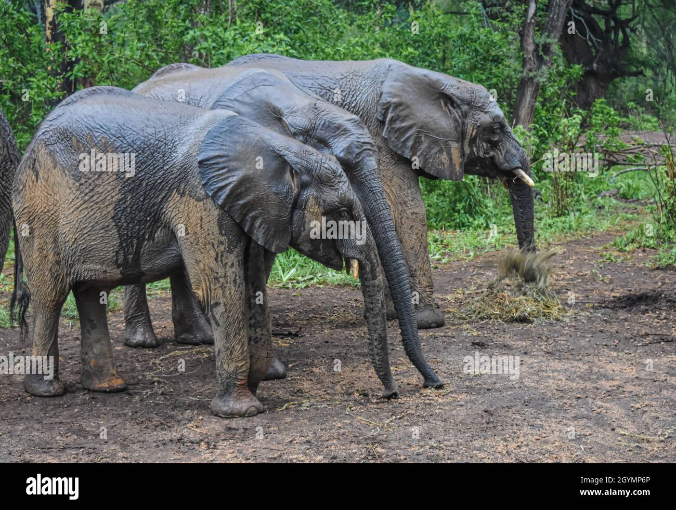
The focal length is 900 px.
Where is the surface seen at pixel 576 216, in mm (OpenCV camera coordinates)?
(3527, -572, 13305)

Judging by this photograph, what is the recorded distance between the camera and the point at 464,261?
1151cm

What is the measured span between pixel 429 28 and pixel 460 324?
6629 millimetres

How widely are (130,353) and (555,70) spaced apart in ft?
34.0

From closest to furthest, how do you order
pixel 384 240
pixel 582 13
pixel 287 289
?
1. pixel 384 240
2. pixel 287 289
3. pixel 582 13

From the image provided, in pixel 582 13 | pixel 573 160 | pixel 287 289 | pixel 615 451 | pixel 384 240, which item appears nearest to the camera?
pixel 615 451

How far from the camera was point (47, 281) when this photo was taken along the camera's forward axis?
6.09m

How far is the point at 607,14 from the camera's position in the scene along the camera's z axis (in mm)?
23188

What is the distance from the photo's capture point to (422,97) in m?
8.56

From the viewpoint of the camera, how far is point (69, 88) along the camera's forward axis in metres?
13.0

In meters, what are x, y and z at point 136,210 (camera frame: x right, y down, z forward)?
(-1.32, -0.29, 5.89)

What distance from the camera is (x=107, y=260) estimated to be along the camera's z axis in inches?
235

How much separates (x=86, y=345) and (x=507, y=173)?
4.68 metres

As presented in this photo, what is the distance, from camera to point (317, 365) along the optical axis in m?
7.33

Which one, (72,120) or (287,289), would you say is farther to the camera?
(287,289)

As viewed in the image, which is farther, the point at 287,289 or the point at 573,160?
the point at 573,160

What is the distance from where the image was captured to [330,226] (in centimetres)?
573

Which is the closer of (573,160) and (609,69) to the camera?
(573,160)

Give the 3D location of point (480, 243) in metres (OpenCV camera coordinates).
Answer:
(1.93, -0.16, 12.17)

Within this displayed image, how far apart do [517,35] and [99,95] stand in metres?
11.1

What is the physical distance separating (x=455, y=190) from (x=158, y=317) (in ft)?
19.0

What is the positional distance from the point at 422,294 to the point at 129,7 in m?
6.34

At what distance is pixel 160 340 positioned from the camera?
8242 millimetres
